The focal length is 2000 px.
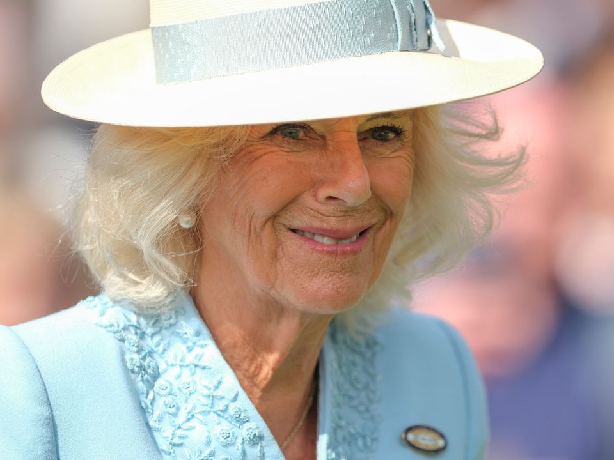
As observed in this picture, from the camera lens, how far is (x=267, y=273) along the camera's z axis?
14.9ft

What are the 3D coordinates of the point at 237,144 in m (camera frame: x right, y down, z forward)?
(-0.15, -0.19, 4.42)

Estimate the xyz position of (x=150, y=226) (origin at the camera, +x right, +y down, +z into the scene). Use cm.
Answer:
(-35, -1, 454)

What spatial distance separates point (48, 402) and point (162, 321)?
577 millimetres

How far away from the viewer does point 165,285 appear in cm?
467

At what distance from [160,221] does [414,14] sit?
2.43 ft

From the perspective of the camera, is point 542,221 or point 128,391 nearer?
point 128,391

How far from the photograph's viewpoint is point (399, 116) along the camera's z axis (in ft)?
15.2

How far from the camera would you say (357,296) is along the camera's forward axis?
4.59m

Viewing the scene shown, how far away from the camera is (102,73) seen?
4.70 m

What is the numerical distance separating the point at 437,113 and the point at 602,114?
13.8 ft

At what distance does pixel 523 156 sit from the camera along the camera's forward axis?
5.52 metres

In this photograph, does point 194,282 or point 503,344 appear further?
point 503,344

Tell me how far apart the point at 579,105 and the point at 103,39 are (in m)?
2.26

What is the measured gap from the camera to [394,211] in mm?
4692

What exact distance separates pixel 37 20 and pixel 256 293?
4.94 meters

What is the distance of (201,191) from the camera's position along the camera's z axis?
180 inches

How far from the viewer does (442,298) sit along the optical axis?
29.2ft

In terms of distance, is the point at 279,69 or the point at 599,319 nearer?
the point at 279,69

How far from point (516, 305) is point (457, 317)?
347 mm

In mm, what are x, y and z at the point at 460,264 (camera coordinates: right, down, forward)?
(435, 99, 5653)
